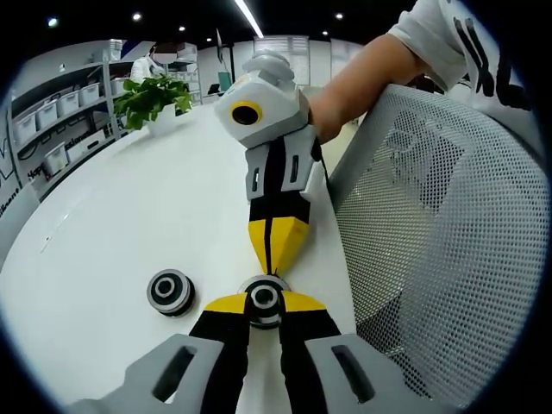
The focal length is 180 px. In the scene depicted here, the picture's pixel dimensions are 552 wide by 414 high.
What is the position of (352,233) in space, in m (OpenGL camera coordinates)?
(0.101, -0.029, -0.209)

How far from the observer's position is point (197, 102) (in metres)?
3.732

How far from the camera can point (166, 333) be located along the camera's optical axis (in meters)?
0.107

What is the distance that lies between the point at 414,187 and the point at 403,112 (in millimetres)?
100

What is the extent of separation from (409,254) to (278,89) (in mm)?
183

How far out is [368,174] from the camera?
216 mm

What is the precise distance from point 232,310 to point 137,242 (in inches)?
7.02

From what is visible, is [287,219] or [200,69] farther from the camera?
[200,69]

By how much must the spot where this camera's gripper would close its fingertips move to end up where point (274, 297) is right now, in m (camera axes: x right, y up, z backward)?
(-0.001, -0.004, -0.004)

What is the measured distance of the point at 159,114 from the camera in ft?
1.933

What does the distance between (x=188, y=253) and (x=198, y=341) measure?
134 millimetres

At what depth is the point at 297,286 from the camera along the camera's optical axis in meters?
0.147

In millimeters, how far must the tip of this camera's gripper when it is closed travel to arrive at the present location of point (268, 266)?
32

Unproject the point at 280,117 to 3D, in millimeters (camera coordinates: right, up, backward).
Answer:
(9, 77, -141)

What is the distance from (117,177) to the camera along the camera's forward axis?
0.349 metres

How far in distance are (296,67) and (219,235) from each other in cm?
552.3

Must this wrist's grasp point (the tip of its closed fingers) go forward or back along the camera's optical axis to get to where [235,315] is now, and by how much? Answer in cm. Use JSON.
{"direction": "back", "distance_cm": 3.4}

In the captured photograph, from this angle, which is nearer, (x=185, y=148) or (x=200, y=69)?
(x=185, y=148)

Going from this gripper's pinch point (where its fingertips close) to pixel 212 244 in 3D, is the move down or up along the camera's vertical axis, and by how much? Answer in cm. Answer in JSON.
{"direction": "up", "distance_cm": 2.1}

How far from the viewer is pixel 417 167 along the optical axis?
14.1 cm

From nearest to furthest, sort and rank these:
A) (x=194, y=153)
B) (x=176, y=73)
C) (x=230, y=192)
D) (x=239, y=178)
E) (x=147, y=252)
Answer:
(x=147, y=252) < (x=230, y=192) < (x=239, y=178) < (x=194, y=153) < (x=176, y=73)

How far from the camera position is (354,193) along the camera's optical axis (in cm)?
23.4

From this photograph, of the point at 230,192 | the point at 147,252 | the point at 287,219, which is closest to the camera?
the point at 287,219

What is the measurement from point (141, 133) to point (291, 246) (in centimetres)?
114.1

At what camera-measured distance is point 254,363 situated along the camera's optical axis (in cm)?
9.6

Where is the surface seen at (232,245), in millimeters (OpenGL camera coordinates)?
(-40, -37, -185)

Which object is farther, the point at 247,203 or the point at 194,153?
the point at 194,153
